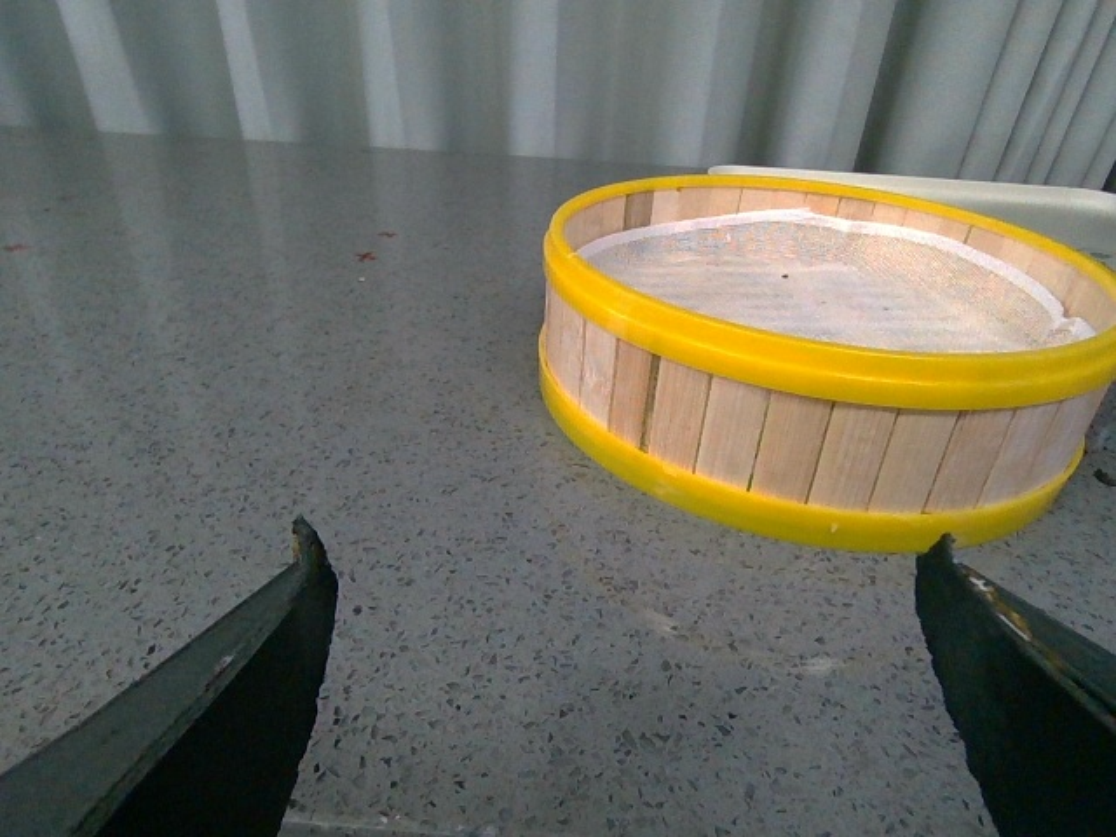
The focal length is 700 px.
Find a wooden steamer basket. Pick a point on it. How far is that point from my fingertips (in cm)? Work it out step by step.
Where the fingertips would meet: pixel (618, 575), depth ≈ 10.2 cm
Wooden steamer basket: pixel (839, 445), depth ≈ 20.2 cm
Forward = object depth - fingertip depth = 20.2 - 10.2 = 10.0 cm
Right of the fingertips ≈ 7.3 cm
Down from the fingertips ≈ -1.6 cm
Total distance = √(forward² + right² + down²) = √(10.0² + 7.3² + (-1.6)²) = 12.5 cm
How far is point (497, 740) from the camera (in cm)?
15.8
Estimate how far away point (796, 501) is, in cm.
21.5
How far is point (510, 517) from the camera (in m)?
0.226
